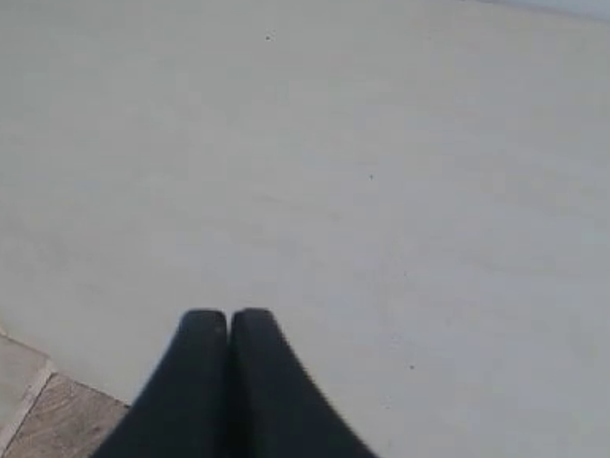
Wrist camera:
[request] Tell me the distance from the viewpoint to point x=181, y=46.
[reply] That's 52.4 cm.
[request] What's the distance from my viewpoint to point x=365, y=73?
[reply] It's roughly 50.4 cm from the lens.
[request] Need the closer of point x=246, y=431 and point x=7, y=352 to the camera.
[reply] Point x=246, y=431, it seems.
